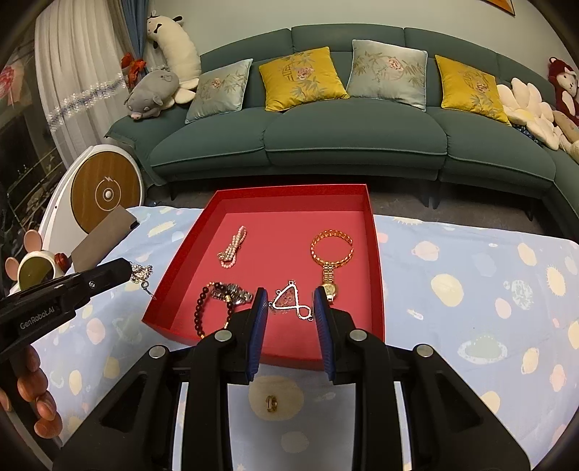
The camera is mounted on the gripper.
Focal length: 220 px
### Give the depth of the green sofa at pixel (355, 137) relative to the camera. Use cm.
I'd estimate 70.7 centimeters.

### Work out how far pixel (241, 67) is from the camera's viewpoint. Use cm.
Its depth is about 102.9 centimeters.

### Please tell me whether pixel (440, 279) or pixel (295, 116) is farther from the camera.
Pixel (295, 116) sits farther back.

